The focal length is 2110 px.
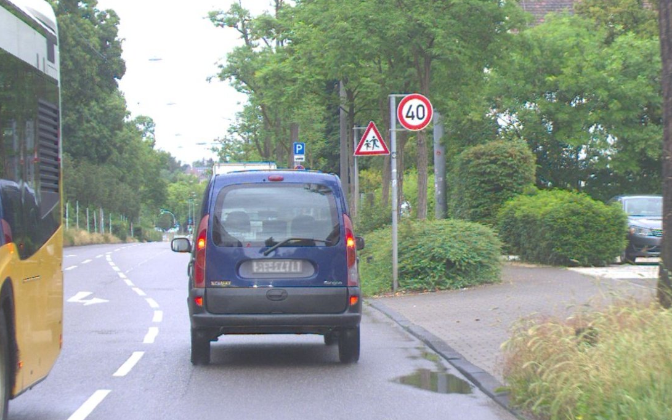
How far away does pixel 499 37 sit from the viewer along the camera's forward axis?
36.4 m

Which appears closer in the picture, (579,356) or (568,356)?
(579,356)

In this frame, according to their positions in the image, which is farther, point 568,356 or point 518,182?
point 518,182

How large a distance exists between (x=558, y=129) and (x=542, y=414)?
43.1 meters

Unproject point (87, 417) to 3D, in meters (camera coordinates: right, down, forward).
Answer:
(-1.78, 1.47, 15.15)

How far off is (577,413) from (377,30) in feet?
75.8

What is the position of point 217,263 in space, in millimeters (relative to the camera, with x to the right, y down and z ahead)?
(-1066, 482, 19089)

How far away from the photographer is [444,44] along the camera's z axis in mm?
40597

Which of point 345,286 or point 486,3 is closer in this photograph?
point 345,286

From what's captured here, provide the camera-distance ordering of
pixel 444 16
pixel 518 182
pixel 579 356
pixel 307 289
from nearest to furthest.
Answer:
1. pixel 579 356
2. pixel 307 289
3. pixel 444 16
4. pixel 518 182

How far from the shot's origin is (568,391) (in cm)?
1403

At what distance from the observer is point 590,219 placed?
133 ft

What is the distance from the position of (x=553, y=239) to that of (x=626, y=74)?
1475cm

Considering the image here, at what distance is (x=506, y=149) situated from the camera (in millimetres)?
53077

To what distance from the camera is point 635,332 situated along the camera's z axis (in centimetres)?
1260

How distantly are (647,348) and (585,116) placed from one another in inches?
1769

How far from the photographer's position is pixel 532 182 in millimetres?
52826

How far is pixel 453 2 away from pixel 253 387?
20017 millimetres

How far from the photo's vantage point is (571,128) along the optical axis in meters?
58.4

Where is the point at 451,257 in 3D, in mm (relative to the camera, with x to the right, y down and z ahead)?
(1887, 773, 34269)

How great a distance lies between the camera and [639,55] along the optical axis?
57607 millimetres

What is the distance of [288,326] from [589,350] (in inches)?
231

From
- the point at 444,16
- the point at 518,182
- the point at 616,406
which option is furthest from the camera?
the point at 518,182
